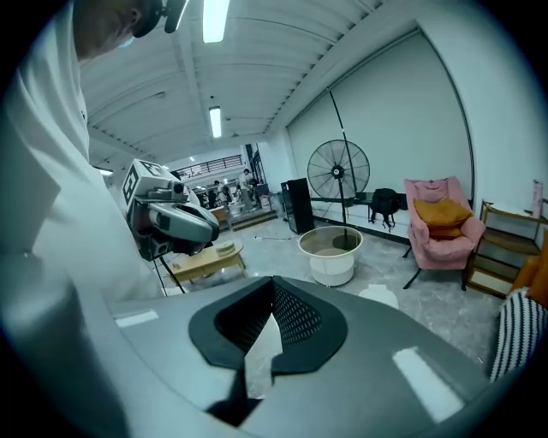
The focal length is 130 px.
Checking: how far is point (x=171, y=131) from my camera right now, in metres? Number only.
2.128
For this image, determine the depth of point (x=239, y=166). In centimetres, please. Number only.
555.1
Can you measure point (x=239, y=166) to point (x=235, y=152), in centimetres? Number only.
67.3
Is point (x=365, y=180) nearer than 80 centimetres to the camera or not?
nope
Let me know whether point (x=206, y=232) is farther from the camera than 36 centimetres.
nope
